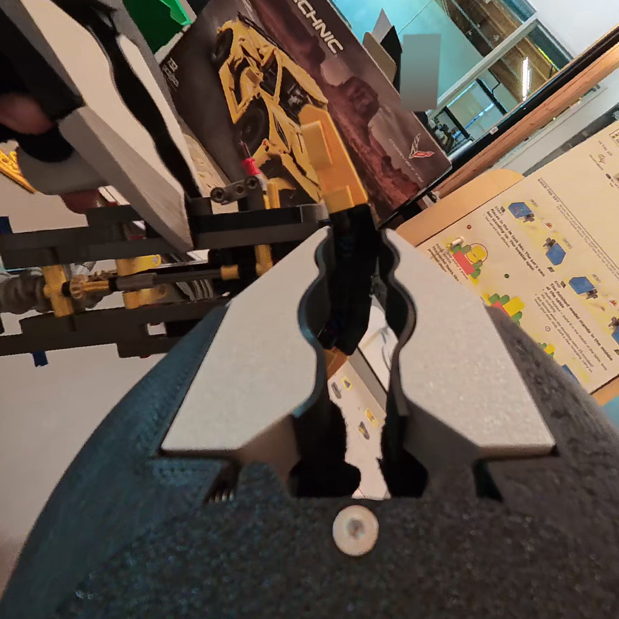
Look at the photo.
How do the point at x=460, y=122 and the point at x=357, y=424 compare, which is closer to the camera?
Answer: The point at x=357, y=424.
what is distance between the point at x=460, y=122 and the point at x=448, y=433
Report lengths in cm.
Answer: Around 472.4 centimeters.
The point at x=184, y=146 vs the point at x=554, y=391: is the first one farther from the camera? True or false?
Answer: True.
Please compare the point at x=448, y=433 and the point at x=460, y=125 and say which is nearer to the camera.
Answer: The point at x=448, y=433.
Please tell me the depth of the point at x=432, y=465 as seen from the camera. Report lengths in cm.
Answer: Around 7.1 centimeters.
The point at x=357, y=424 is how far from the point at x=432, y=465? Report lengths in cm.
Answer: Around 39.7 centimeters.
